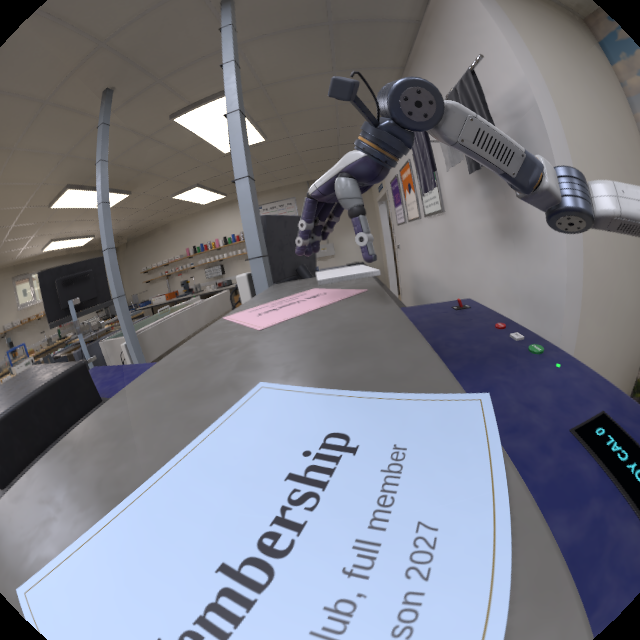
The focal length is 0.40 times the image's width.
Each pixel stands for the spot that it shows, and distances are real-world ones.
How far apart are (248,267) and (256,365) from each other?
5812 mm

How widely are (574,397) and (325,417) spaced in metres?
0.372

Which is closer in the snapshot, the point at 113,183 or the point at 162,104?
the point at 162,104

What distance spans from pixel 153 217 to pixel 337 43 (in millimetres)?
5184

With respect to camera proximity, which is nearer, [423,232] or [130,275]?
[423,232]

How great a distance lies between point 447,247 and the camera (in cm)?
178.7

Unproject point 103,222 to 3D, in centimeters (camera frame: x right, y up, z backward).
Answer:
(-127.8, 57.6, -103.0)

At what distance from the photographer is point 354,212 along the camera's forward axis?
0.279m

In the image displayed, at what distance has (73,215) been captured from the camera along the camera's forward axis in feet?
7.810

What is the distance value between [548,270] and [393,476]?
1128 millimetres

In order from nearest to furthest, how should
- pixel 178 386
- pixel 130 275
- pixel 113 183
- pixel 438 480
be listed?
pixel 438 480 < pixel 178 386 < pixel 113 183 < pixel 130 275

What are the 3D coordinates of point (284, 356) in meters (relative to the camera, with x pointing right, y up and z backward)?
(-0.031, -0.032, -0.216)

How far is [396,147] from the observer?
0.231 m

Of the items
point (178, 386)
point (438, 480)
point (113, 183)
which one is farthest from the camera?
point (113, 183)

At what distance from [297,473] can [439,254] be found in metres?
2.268

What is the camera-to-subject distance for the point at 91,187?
76.61 inches

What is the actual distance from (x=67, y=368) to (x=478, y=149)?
3.174ft

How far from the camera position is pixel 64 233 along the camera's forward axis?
2777mm

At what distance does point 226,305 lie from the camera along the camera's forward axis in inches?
109.37

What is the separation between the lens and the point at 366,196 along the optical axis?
495.9cm

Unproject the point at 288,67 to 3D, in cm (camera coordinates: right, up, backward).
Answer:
(-24.6, 197.0, -126.2)

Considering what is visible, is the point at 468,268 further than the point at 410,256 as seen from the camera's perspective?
No

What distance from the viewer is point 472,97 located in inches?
21.53
